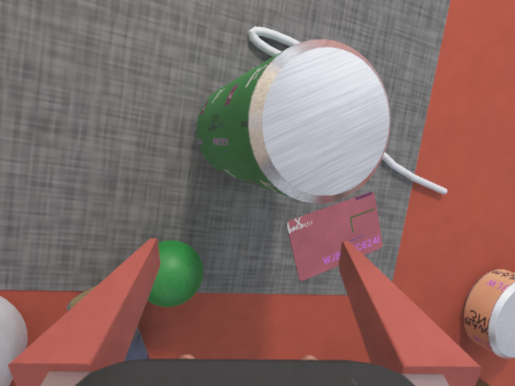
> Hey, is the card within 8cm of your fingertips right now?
Nope.
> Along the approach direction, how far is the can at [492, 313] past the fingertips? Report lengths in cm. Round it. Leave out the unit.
10
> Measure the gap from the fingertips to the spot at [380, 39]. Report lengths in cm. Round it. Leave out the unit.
21
